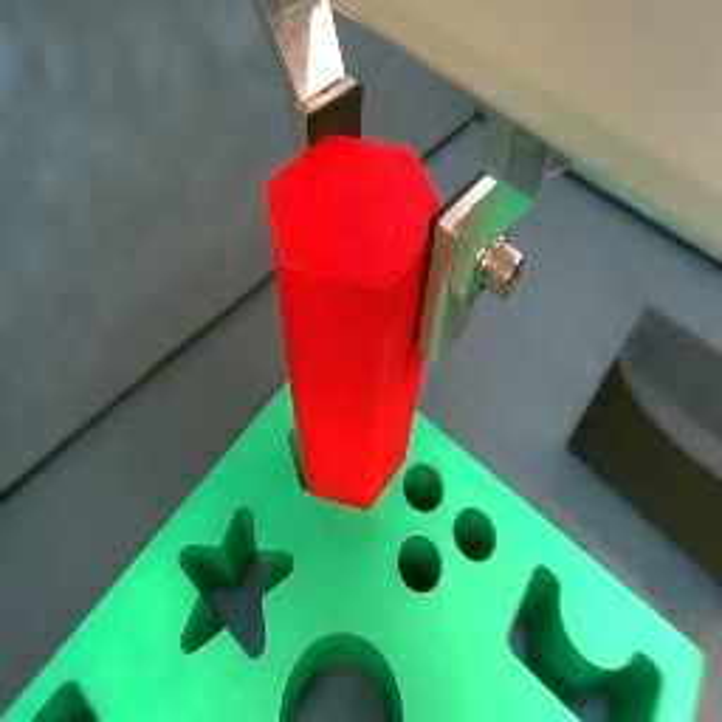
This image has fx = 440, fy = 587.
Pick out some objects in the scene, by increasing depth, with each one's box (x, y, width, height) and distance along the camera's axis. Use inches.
1. green shape sorting board: [6, 389, 696, 333]; 8.3 in
2. black block: [570, 307, 152, 277]; 9.9 in

